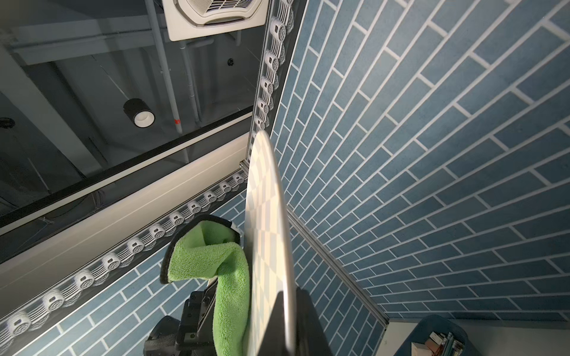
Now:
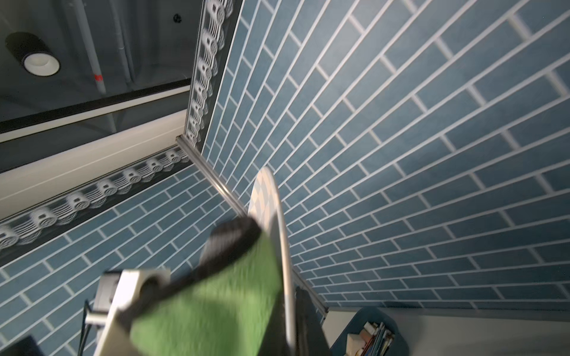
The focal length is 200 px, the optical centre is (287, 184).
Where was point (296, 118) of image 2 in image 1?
[342, 136]
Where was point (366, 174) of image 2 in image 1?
[416, 180]
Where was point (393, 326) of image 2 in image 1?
[463, 336]
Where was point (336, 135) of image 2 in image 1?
[381, 147]
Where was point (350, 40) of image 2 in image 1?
[388, 66]
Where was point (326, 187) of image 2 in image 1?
[376, 195]
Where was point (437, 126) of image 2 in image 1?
[484, 128]
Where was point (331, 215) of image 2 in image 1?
[383, 222]
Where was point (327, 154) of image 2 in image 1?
[374, 164]
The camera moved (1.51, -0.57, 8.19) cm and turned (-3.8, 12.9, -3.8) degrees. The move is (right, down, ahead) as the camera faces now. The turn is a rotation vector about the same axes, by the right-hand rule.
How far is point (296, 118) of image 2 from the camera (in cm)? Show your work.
In image 1: (342, 136)
Lens distortion: small
Corrected for the turn = (342, 136) rotated by (3.8, -12.9, 3.8) degrees = (300, 126)
Parallax in y = 126 − 118 = 8 px, too small to triangulate
Depth ≈ 50.8 cm
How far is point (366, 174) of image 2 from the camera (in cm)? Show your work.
In image 1: (416, 180)
Lens distortion: small
Corrected for the turn = (416, 180) rotated by (3.8, -12.9, 3.8) degrees = (360, 174)
Parallax in x = 360 − 366 = -6 px, too small to triangulate
Depth ≈ 47.4 cm
